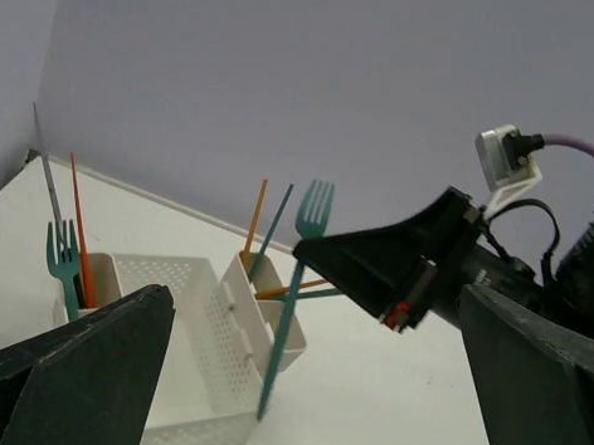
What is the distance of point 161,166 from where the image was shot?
2.557 feet

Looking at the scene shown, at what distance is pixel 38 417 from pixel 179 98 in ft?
2.225

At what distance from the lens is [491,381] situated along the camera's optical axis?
4.50 inches

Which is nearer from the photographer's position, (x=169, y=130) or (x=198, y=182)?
(x=169, y=130)

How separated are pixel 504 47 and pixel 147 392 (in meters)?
0.678

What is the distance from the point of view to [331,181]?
0.785 meters

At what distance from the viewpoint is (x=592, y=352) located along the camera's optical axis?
85 millimetres

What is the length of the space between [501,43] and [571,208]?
32.4 centimetres

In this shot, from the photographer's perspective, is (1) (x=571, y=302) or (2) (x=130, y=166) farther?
(2) (x=130, y=166)

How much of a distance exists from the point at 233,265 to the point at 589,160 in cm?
59.6

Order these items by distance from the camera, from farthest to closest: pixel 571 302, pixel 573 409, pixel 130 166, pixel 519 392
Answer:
pixel 130 166, pixel 571 302, pixel 519 392, pixel 573 409

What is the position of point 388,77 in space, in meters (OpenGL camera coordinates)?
(0.128, 0.203, -0.687)

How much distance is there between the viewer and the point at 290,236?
33.26 inches

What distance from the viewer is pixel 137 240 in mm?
692

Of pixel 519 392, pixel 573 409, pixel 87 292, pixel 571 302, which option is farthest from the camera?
pixel 87 292

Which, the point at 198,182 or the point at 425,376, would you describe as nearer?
the point at 425,376

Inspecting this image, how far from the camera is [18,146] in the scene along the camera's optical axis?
0.726 m

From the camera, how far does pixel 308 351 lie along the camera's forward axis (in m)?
0.665

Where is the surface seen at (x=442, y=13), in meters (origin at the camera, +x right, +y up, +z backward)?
(0.190, 0.273, -0.636)

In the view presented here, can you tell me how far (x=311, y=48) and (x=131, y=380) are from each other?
2.021 feet

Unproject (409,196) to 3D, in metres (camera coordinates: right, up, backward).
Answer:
(0.185, 0.042, -0.795)

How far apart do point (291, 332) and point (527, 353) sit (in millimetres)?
408

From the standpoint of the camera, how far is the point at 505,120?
0.715 meters
